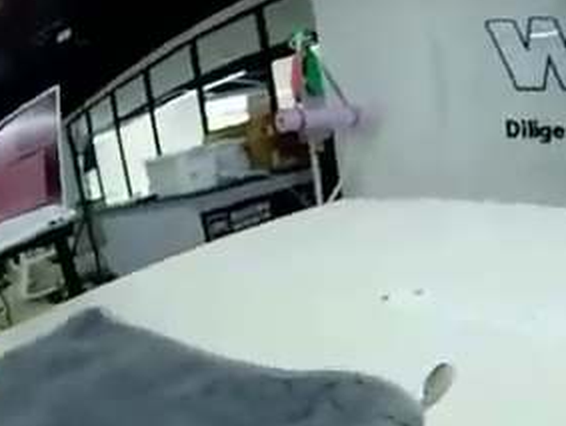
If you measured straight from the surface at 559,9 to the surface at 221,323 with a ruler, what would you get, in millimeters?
They're about 2510 mm apart.
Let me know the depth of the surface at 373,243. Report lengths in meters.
0.637 m.
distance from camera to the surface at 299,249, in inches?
It's about 26.3 in away.
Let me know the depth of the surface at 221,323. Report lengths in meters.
It's roughly 0.411 m from the lens.
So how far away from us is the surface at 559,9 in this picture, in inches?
71.8 in or so.
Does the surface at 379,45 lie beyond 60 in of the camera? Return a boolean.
True
